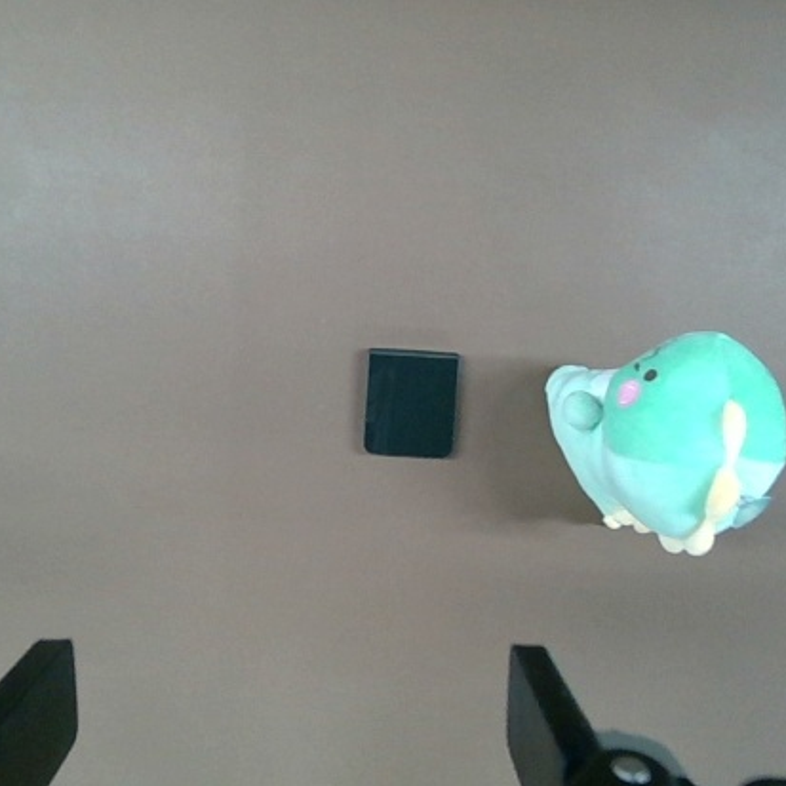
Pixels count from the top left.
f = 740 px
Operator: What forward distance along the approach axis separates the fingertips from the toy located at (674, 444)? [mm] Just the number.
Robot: 253
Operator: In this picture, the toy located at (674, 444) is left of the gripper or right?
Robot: right
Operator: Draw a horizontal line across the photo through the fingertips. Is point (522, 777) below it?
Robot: yes
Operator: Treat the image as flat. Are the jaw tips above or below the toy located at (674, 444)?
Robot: below
